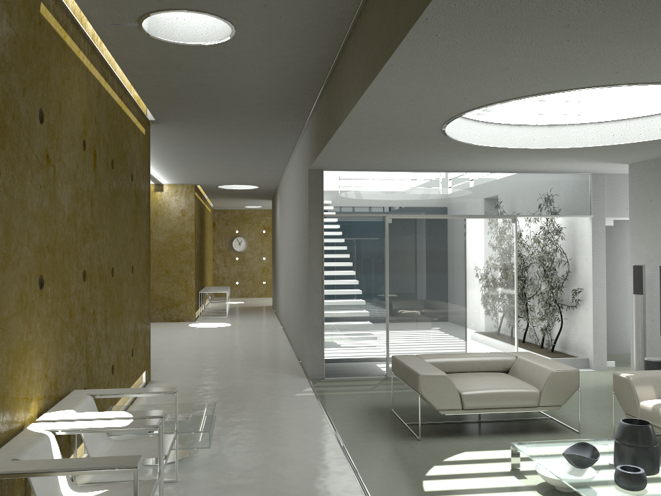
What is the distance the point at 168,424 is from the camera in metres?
4.76

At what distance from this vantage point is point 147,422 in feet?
11.3

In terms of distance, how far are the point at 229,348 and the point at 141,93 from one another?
5.27 metres

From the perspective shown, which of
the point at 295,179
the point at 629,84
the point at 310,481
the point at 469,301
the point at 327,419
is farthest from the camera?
the point at 295,179

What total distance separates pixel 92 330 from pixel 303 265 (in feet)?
13.3

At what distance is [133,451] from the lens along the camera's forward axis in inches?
154

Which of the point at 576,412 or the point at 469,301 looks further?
the point at 469,301

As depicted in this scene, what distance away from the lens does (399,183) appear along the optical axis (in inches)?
320

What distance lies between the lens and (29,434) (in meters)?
3.23

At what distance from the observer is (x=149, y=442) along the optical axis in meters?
4.07

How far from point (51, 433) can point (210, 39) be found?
3142 mm

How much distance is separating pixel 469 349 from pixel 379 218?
2.10 meters

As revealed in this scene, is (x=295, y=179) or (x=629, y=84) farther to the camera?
(x=295, y=179)

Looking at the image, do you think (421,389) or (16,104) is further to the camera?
(421,389)

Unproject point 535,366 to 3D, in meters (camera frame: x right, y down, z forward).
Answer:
(1.91, 1.10, 5.79)

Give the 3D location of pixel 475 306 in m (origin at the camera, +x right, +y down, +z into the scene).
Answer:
(1.93, 0.78, 8.22)

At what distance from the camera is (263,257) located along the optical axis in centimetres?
2291

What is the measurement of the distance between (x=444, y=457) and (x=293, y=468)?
1197 mm

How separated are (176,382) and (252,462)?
3254 mm

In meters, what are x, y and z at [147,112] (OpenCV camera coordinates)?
(-2.29, -1.70, 7.70)

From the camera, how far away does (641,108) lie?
5.87m

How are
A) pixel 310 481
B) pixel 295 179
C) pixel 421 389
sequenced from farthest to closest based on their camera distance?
pixel 295 179 → pixel 421 389 → pixel 310 481

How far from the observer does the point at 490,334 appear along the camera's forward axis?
8240mm
